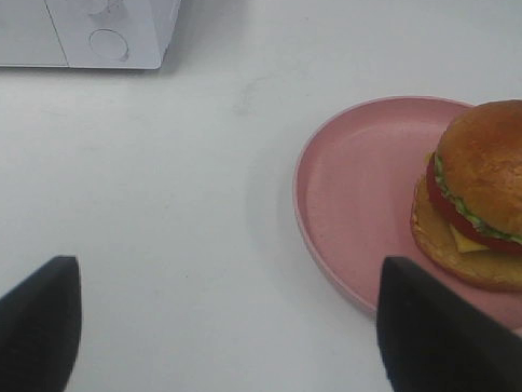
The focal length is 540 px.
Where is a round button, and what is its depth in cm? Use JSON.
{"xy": [107, 43], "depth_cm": 50.7}
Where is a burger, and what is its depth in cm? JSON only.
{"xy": [493, 217], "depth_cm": 31.8}
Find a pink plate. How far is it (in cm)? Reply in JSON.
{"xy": [361, 165], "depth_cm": 43.7}
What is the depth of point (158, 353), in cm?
35.3
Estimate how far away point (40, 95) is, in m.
0.53
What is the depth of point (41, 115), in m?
0.51
